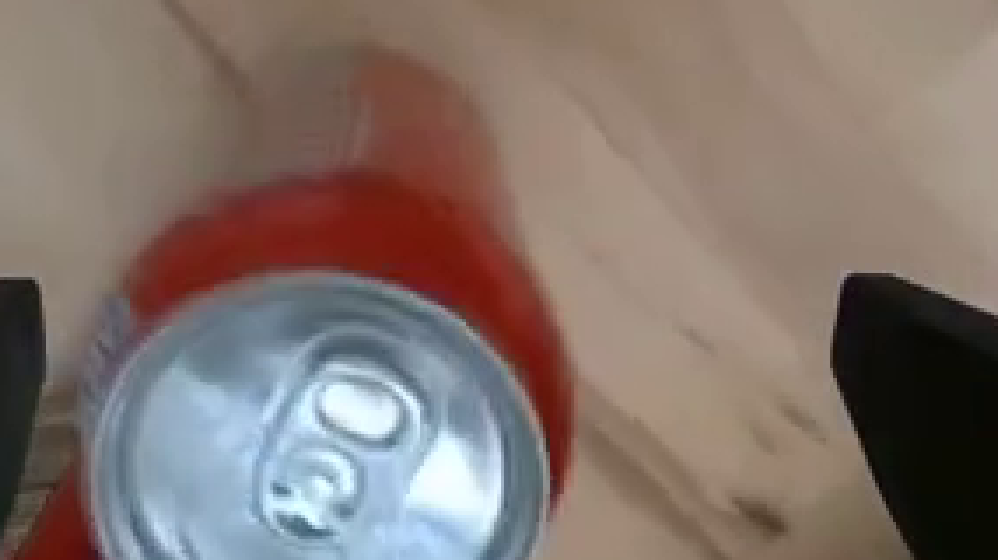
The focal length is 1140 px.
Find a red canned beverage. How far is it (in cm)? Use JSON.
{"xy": [327, 393], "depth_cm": 12.7}
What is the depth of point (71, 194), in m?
0.251
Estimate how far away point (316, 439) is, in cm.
12.8
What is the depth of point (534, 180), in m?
0.246
